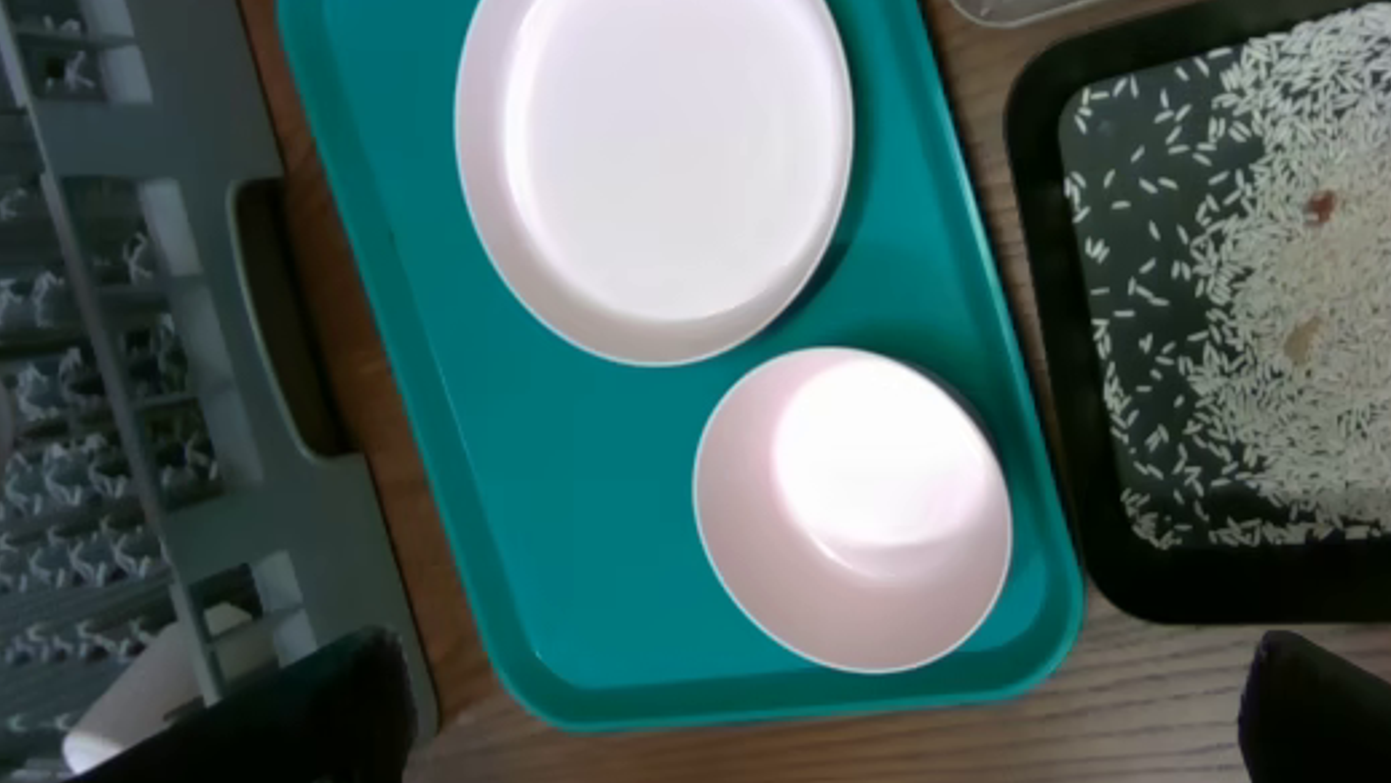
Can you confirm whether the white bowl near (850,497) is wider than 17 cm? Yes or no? no
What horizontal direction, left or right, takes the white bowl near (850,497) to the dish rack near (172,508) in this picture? left
